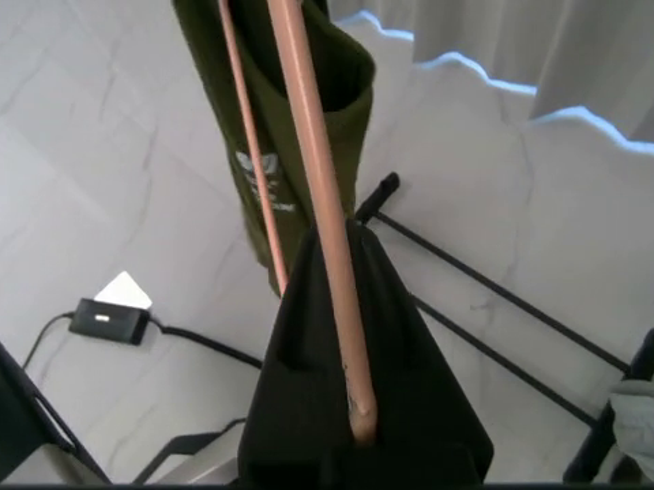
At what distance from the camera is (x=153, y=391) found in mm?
1085

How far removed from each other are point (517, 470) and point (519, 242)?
1.743ft

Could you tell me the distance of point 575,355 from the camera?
1.018 m

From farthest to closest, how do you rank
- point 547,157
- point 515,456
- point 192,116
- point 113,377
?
1. point 192,116
2. point 547,157
3. point 113,377
4. point 515,456

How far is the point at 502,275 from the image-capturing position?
1.124 metres

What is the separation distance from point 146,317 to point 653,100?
1384 mm

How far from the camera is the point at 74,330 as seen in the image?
1.154m

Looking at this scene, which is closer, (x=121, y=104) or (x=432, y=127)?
(x=432, y=127)

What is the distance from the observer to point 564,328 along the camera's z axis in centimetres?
104.1

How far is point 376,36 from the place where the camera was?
156.9 cm

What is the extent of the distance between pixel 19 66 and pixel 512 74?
6.309ft

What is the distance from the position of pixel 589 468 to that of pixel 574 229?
1.824 feet

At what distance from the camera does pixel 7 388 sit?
38.5cm

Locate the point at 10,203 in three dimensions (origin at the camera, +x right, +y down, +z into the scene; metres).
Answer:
(-1.079, -0.142, 1.424)

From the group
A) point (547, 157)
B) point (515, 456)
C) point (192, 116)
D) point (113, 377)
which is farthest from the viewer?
point (192, 116)

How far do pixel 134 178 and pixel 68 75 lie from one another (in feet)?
2.257

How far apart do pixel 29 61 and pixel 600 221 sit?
2181mm

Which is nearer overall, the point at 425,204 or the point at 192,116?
the point at 425,204

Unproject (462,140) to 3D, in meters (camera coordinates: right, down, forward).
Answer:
(0.393, -0.305, 1.320)

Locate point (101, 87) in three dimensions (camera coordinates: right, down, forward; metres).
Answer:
(-0.882, -0.615, 1.663)

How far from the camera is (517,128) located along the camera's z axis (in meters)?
1.313

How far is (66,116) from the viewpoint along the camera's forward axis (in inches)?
63.02

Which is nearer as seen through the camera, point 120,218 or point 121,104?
point 120,218
